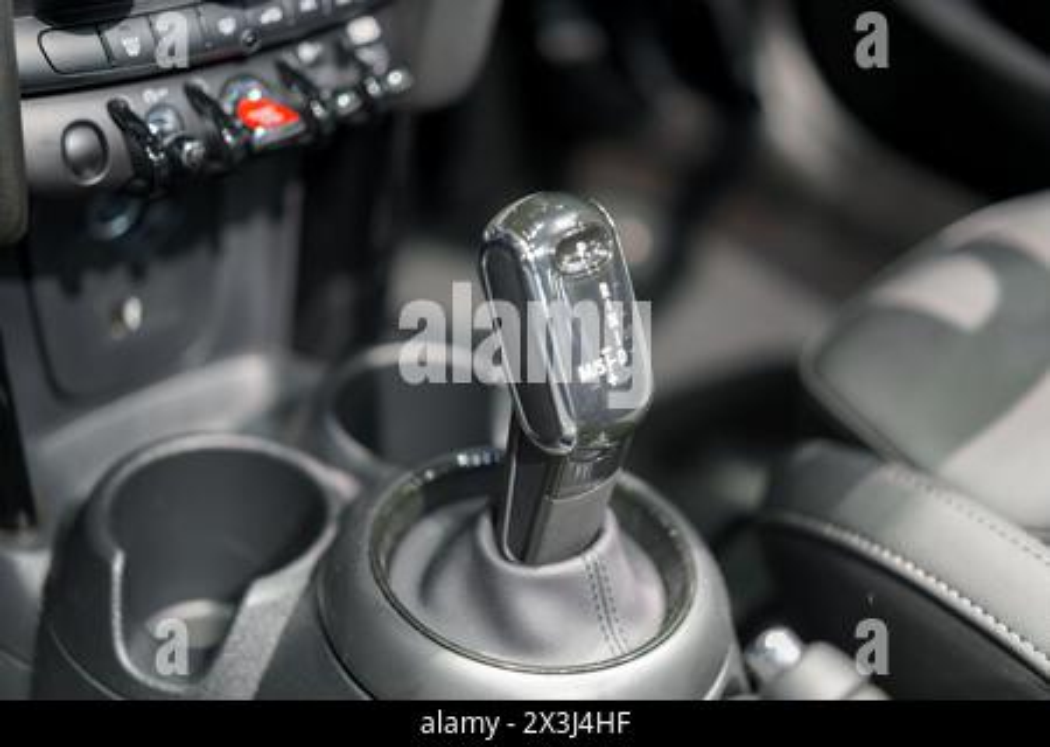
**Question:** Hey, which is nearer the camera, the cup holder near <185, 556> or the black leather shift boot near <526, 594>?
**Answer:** black leather shift boot

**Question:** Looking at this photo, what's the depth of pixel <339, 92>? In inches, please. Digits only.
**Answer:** 33.3

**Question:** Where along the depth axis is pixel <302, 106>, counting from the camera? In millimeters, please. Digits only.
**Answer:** 832

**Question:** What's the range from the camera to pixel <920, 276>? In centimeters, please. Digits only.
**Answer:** 100.5

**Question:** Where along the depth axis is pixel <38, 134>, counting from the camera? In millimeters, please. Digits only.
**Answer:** 771

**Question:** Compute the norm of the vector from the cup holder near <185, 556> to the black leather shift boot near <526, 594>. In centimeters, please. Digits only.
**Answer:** 20.2

